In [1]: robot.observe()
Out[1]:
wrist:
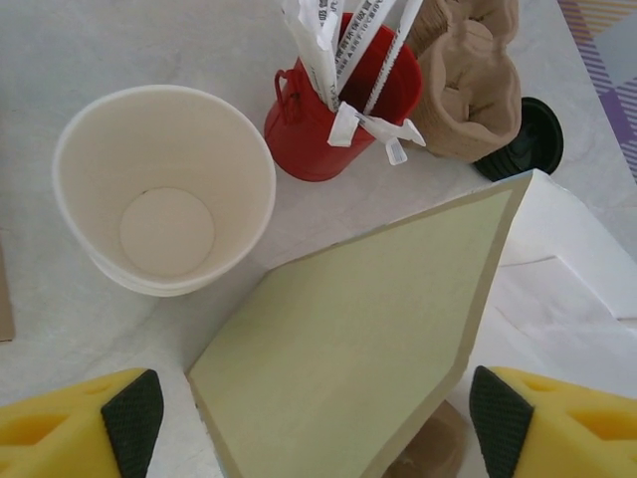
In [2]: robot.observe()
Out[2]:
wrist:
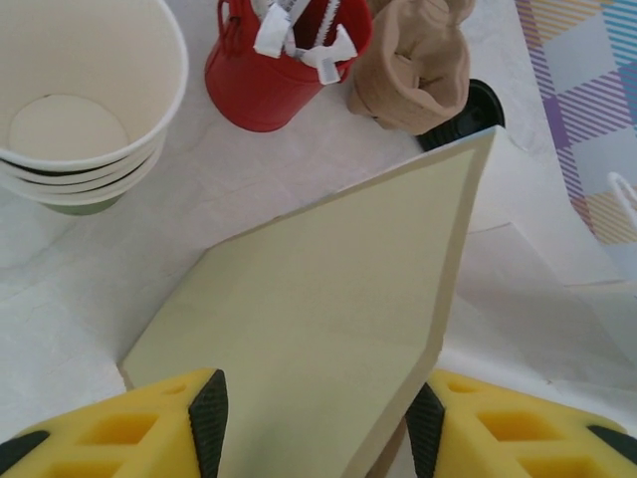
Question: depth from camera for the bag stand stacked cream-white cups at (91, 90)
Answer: It's roughly 223 millimeters from the lens.

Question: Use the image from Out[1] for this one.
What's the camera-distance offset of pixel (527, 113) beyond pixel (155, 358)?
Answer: Close to 125 millimeters.

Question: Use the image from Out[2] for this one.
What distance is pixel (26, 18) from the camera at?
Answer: About 159 millimeters from the camera.

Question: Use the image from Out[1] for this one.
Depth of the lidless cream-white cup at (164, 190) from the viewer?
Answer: Roughly 260 millimeters from the viewpoint.

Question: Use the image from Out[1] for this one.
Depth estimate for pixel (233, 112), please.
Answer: 178 millimeters.

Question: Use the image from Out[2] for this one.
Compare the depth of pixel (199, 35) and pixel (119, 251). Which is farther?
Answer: Pixel (199, 35), by depth.

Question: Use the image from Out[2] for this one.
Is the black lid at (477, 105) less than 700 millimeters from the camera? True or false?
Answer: True.

